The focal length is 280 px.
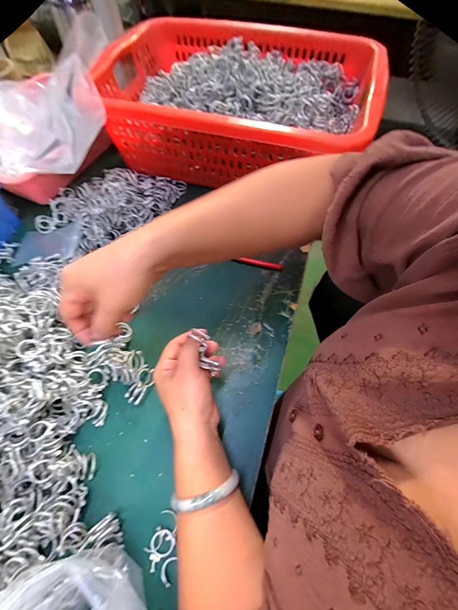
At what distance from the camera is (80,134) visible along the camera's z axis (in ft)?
1.31

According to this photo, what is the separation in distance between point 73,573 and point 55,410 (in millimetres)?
165

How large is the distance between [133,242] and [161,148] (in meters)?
0.32

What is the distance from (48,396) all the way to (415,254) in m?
0.38

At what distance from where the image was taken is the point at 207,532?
0.24 meters

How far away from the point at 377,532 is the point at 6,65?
95.0 cm

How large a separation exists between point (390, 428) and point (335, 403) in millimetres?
38

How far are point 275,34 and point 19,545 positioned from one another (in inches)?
30.82

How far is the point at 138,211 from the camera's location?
0.47 meters

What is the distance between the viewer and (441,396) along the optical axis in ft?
0.56

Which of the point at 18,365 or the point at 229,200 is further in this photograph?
the point at 18,365

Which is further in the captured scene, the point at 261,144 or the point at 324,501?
the point at 261,144

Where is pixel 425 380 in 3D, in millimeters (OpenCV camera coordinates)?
(122, 47, 176)

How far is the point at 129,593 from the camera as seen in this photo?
237 millimetres

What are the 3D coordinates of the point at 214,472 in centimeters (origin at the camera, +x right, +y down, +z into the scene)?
(-1.4, 15.8, 26.6)

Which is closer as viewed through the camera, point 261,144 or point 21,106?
point 261,144

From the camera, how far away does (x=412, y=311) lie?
0.682 feet

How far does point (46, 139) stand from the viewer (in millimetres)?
539

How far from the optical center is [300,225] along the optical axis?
27.5 cm

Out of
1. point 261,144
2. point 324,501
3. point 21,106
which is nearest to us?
point 324,501

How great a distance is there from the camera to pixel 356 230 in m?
0.25

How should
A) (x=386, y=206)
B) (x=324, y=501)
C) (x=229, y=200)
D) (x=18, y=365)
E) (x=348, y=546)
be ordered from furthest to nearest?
(x=18, y=365), (x=229, y=200), (x=386, y=206), (x=324, y=501), (x=348, y=546)

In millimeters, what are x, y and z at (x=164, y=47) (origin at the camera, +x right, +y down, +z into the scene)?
(-129, -511, 560)
